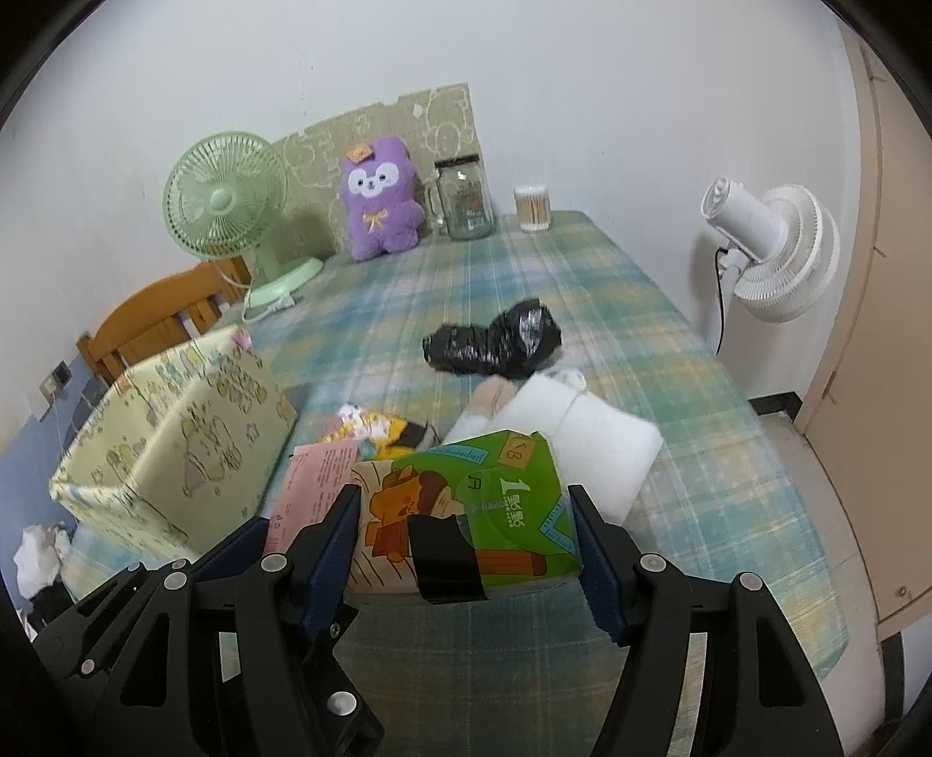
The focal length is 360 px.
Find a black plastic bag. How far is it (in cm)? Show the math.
Pixel: (495, 344)
Edge pixels: (432, 367), (560, 328)
Span in the image = √((560 - 432)² + (367 - 328)²) = 134 px
Physical span ≈ 10.2 cm
Distance = focal length · physical span / span in the image = 360 · 10.2 / 134 = 27.4 cm
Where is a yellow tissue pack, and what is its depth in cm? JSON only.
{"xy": [378, 428], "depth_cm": 21.8}
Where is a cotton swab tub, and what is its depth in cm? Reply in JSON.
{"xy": [533, 207], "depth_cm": 49.2}
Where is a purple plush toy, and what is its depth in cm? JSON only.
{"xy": [381, 198], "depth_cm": 50.6}
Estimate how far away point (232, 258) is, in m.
0.620
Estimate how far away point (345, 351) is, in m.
0.347
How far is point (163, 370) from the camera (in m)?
0.238
